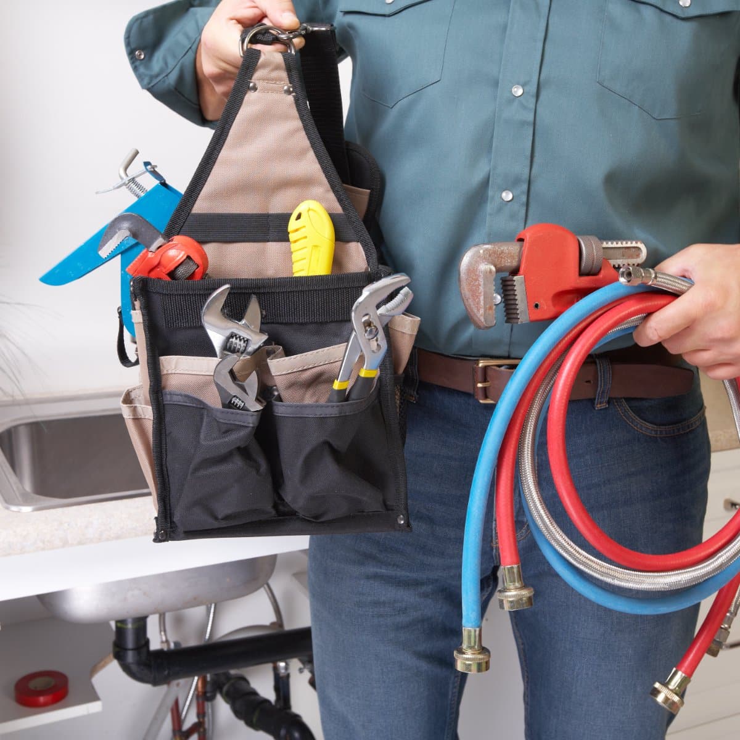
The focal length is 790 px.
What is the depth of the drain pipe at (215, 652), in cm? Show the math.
Edge pixels: (113, 649), (311, 660)
Physical span across the line of sight ≈ 34.3 cm
Apparent span = √((311 - 113)² + (660 - 649)²) = 198 px
Depth = focal length × physical span / apparent span = 790 × 34.3 / 198 = 136.9 cm
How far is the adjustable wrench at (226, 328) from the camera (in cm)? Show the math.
Edge pixels: (228, 284), (228, 355)
Physical span across the line of sight ≈ 5.9 cm
Apparent span = 355 - 284 = 71 px
Depth = focal length × physical span / apparent span = 790 × 5.9 / 71 = 65.6 cm
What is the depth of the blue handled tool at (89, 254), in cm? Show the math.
Edge pixels: (137, 150), (55, 285)
Physical span across the line of sight ≈ 15.9 cm
Apparent span = √((137 - 55)² + (285 - 150)²) = 158 px
Depth = focal length × physical span / apparent span = 790 × 15.9 / 158 = 79.5 cm
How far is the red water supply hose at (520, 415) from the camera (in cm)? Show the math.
Edge pixels: (595, 312), (502, 567)
Physical span across the line of sight ≈ 24.4 cm
Apparent span = √((595 - 502)² + (567 - 312)²) = 271 px
Depth = focal length × physical span / apparent span = 790 × 24.4 / 271 = 71.1 cm
